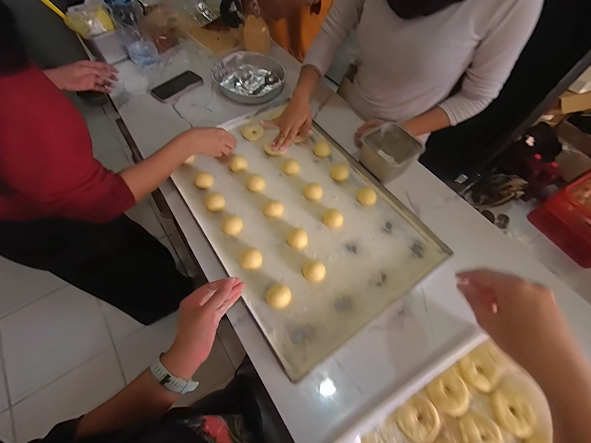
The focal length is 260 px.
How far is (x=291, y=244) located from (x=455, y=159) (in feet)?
3.592

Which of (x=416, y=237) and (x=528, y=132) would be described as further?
(x=528, y=132)

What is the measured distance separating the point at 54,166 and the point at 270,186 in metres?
0.379

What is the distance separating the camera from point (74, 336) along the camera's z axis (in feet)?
3.883

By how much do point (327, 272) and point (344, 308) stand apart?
75 millimetres

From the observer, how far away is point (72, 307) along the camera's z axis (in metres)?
1.228

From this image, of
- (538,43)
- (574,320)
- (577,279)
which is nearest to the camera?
(574,320)

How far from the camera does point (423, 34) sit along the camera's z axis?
1.782ft

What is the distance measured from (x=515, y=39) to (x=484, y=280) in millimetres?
537

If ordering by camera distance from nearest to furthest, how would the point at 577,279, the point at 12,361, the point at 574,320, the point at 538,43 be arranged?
the point at 574,320 → the point at 538,43 → the point at 12,361 → the point at 577,279

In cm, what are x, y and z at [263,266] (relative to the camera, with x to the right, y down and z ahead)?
(-6.5, 9.1, 52.2)

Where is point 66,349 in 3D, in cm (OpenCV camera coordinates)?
(-101.4, 56.9, 115.9)

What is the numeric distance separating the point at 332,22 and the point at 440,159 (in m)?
0.881

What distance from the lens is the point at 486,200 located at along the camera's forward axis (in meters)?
1.526

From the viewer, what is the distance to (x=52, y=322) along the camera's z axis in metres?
1.202

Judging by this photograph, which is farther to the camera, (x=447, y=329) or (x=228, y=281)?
(x=447, y=329)

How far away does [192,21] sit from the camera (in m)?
0.939

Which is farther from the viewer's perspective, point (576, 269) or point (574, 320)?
point (576, 269)

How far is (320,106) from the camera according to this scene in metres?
0.788

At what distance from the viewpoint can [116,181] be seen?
18.21 inches

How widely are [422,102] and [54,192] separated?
788 millimetres

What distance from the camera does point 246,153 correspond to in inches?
26.28

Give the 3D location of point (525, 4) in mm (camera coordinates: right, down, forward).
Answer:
(413, -391, 471)
